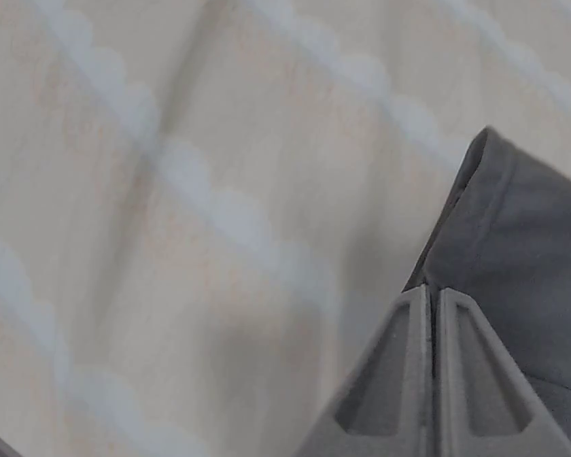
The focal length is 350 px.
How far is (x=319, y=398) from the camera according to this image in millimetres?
122

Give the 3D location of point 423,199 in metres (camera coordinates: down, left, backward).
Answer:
(-0.010, -0.053, -0.132)

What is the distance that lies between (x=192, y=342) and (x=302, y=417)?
0.043 metres

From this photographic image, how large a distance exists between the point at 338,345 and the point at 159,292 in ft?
0.203

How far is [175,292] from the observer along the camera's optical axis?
0.129 m

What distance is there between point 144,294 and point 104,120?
0.063 meters

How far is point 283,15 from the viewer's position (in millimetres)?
144

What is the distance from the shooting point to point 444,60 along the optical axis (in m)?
0.141

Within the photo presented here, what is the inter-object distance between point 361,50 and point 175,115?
8.2 cm

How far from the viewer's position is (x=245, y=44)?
14.2 cm

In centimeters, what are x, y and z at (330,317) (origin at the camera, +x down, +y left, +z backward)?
(3.1, -1.4, -12.6)

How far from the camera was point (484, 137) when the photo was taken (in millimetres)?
135

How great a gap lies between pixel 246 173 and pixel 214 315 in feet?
0.164

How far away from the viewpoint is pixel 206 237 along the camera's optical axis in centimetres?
13.1

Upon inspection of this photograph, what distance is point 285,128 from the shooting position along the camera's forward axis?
13.7 centimetres

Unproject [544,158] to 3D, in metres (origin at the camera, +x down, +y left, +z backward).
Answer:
(-0.027, -0.119, -0.133)

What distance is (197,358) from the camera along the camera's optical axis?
0.411 feet

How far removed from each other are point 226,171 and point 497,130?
118 millimetres
